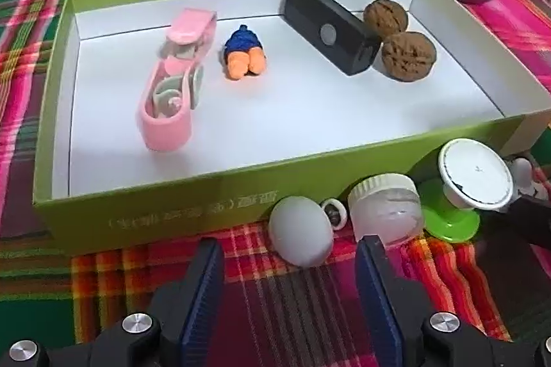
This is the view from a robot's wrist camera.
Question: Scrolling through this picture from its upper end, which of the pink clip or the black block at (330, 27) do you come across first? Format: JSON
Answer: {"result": "the black block"}

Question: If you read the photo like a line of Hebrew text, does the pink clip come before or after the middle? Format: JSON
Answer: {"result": "after"}

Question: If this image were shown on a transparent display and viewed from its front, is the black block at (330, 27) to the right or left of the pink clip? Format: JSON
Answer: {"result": "right"}

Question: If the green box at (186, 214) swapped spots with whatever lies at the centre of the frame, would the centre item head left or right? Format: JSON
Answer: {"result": "left"}

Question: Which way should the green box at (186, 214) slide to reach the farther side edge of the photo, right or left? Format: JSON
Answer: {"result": "right"}

